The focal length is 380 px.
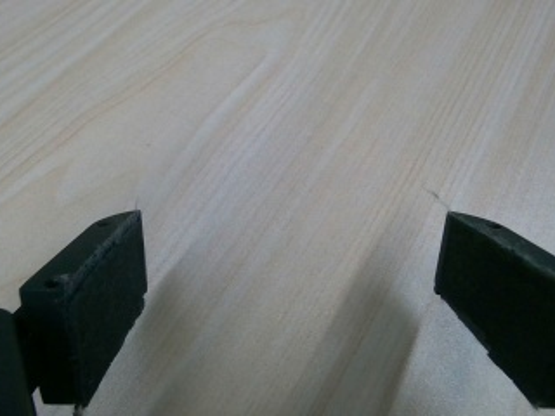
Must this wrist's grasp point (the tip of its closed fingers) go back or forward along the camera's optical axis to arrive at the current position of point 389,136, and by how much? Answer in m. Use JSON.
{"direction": "forward", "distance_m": 0.025}

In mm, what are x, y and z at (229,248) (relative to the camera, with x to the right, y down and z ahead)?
(-15, 13, 117)

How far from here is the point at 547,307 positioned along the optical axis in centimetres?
6.8

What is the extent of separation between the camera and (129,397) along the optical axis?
97 mm

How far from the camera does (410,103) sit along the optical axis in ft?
0.482

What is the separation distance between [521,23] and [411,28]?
0.050 metres

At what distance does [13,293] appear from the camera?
0.346 ft

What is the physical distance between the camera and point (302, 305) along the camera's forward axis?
0.111 meters

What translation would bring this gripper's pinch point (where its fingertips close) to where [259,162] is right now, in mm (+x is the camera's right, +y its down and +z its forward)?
(-10, -24, 17)

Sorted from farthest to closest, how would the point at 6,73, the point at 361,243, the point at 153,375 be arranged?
1. the point at 6,73
2. the point at 361,243
3. the point at 153,375

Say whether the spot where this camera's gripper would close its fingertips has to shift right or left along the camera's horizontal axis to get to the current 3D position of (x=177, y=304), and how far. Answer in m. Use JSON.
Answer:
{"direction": "left", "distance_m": 0.033}

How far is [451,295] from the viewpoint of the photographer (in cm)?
9.6

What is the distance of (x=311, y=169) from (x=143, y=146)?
59 millimetres

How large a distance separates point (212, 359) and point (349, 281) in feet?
0.150

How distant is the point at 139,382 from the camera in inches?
3.89

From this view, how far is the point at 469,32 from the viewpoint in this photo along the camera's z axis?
0.547ft

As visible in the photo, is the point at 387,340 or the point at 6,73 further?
the point at 6,73

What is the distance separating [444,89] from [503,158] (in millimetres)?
35

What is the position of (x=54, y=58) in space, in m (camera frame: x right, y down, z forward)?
(-0.089, -0.060, 0.145)

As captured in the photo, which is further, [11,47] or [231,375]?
[11,47]

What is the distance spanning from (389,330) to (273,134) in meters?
0.075

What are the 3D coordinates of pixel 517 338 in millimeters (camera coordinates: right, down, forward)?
(46, 25, 74)

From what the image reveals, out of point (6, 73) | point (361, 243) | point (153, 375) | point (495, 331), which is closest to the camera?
point (495, 331)

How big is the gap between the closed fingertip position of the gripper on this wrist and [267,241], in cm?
0.9

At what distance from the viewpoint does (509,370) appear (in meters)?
0.076

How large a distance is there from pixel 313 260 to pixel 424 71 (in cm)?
9.4

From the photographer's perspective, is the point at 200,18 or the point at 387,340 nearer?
the point at 387,340
